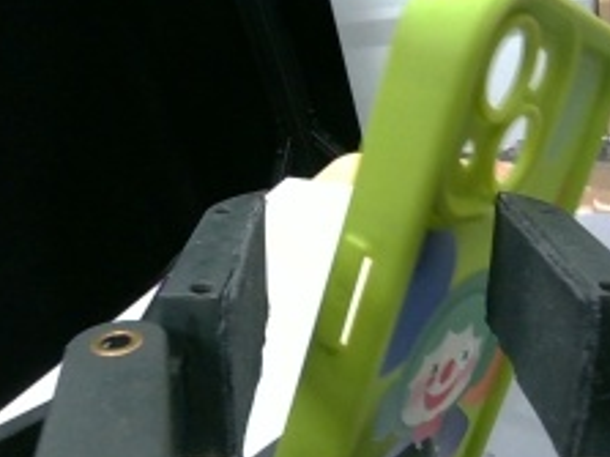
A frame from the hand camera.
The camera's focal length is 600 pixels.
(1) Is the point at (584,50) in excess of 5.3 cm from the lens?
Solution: yep
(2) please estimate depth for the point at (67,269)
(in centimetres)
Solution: About 137.3 cm.
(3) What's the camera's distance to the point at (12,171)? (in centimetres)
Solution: Looks like 125.2 cm.
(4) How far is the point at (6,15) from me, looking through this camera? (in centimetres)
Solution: Close to 120.2 cm.
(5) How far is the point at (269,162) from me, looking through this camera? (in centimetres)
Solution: I'd say 173.8 cm.
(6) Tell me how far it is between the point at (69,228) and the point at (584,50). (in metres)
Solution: ~1.382 m
